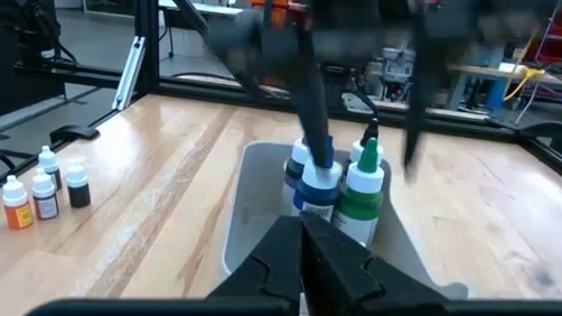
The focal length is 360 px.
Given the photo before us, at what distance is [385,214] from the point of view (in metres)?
0.345

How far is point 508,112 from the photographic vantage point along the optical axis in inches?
133.63

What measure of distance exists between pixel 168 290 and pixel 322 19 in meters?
0.222

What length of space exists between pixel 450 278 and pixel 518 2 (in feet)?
0.804

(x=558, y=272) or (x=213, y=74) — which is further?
(x=213, y=74)

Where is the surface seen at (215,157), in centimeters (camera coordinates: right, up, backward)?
(-9.0, 0.1, -49.3)

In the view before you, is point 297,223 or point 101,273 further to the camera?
point 101,273

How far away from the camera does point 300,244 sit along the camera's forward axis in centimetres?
8.3

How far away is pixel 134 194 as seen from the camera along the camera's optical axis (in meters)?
0.386

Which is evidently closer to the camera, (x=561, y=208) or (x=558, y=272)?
(x=558, y=272)

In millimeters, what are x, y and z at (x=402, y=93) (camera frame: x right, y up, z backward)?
(726, 386, -2219)

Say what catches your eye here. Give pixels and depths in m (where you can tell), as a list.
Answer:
- tray (245, 211): 0.362 m
- blue ring (317, 177)

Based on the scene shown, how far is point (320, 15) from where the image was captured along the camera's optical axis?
204 mm

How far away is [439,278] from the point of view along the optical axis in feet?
1.078

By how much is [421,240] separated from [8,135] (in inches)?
106.77

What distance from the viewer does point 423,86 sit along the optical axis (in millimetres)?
188

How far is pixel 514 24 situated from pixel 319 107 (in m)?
0.101

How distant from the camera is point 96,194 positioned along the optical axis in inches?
14.82
